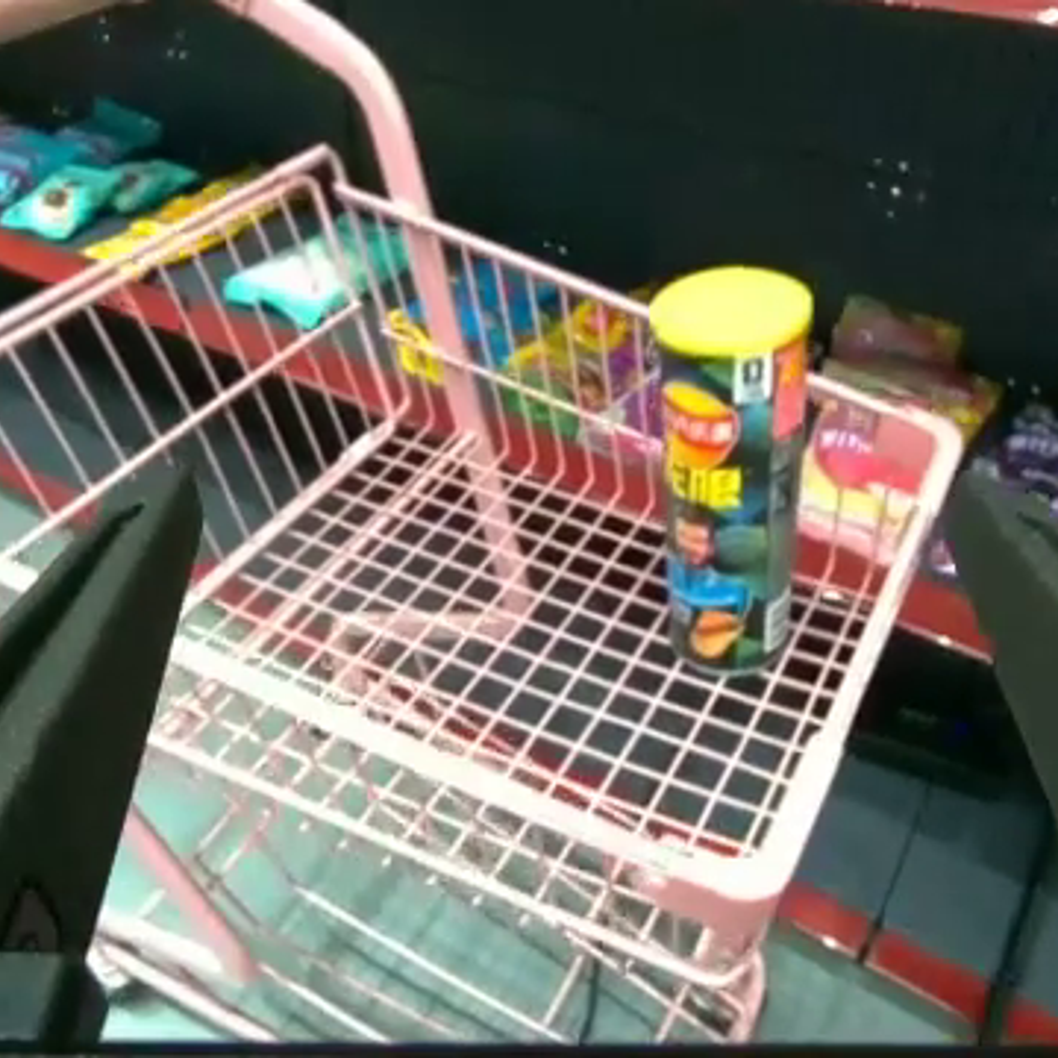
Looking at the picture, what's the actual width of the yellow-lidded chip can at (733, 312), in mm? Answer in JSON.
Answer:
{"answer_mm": 61}
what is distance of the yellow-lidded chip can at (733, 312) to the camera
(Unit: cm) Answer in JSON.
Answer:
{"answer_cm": 41.8}
